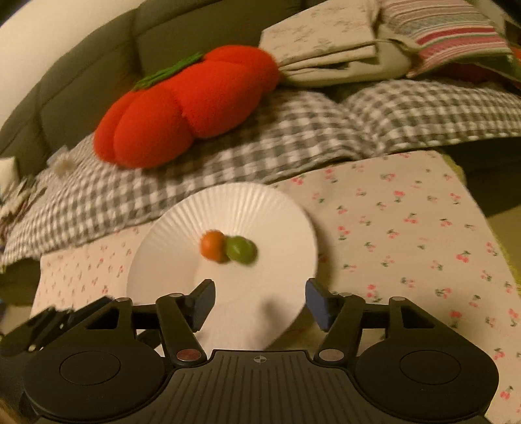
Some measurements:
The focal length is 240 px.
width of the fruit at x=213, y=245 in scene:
3 cm
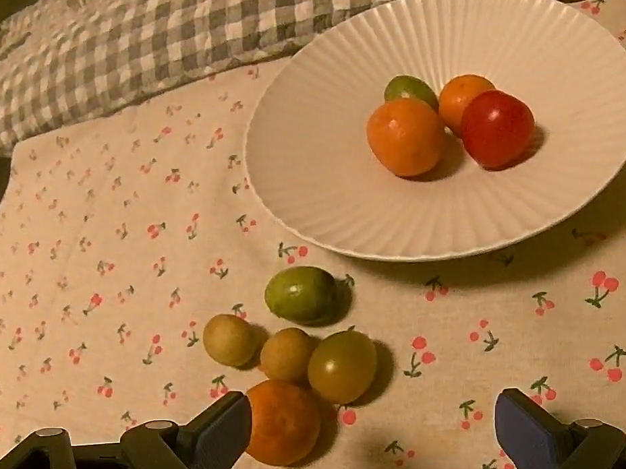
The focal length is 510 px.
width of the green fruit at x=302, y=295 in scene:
4 cm
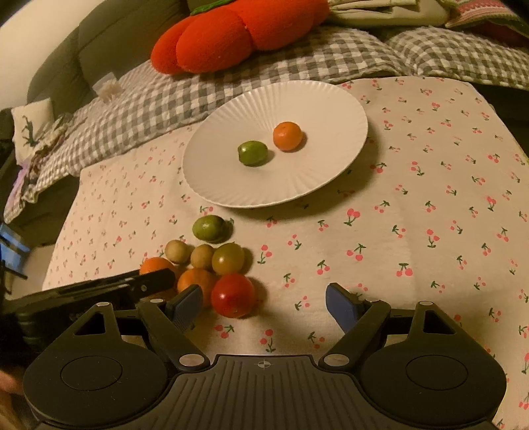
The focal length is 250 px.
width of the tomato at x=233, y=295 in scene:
4 cm
